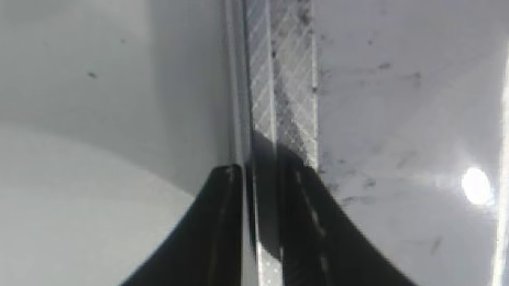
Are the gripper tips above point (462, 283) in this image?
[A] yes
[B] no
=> A
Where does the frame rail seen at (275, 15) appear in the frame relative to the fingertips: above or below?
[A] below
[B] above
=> B
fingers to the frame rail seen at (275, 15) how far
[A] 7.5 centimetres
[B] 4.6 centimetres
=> B
